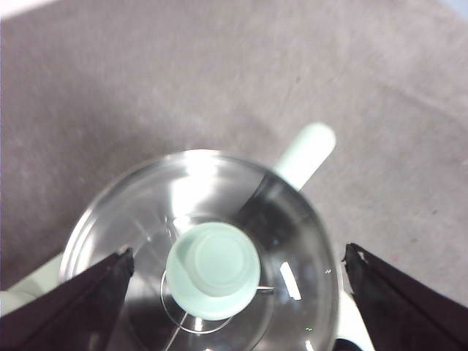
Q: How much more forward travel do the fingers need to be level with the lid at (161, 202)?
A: Approximately 91 mm.
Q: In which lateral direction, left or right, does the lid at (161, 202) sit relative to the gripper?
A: Confirmed: left.
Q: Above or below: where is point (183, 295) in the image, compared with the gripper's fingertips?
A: Point (183, 295) appears below the gripper's fingertips in the image.
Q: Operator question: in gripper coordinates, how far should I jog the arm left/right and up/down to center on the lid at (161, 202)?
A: Move 52 mm to the left and 21 mm down.
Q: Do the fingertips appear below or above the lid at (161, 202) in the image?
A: The fingertips appear below the lid at (161, 202) in the image.
